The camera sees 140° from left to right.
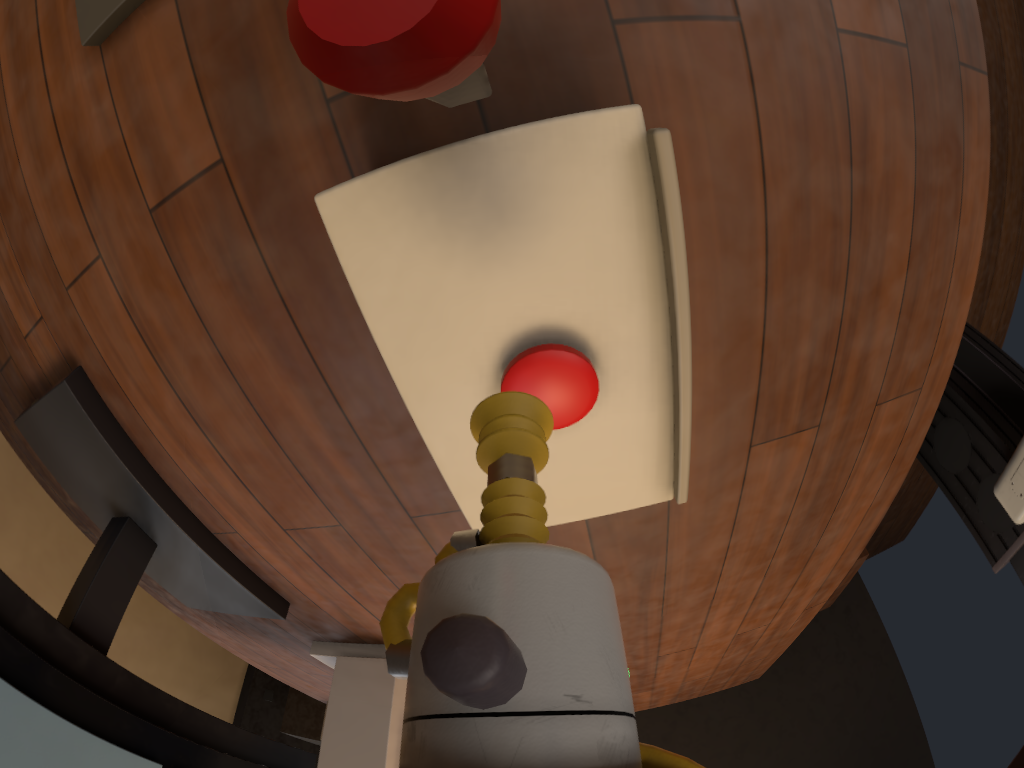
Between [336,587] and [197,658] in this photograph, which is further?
[197,658]

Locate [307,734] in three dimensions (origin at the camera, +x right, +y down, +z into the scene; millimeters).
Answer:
(-864, 1480, 1178)

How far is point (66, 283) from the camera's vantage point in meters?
0.22

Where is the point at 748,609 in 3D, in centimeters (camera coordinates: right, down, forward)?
(39.9, 38.1, 55.7)

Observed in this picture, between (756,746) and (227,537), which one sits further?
(756,746)

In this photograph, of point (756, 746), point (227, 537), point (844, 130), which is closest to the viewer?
point (844, 130)

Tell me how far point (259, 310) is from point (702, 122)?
30.6 cm

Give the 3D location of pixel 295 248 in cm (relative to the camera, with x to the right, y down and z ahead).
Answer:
(-13.5, -8.5, 22.8)

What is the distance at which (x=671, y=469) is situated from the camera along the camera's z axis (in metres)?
0.23

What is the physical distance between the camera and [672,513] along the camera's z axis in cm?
37.9

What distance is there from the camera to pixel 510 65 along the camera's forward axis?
0.574 ft

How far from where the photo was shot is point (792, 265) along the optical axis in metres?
0.24

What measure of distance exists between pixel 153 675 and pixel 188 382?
226.7 cm

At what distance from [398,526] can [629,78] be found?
405 millimetres

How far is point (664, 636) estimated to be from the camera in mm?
586

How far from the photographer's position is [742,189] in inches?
8.27

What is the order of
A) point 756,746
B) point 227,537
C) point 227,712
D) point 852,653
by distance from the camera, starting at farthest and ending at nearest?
point 227,712 > point 852,653 > point 756,746 > point 227,537

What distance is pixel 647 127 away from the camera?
7.60 inches

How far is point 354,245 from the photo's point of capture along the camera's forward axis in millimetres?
153

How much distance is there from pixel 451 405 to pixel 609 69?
197mm

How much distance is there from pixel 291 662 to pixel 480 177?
1038mm

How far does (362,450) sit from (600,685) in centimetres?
30.6

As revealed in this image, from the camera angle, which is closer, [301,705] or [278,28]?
[278,28]
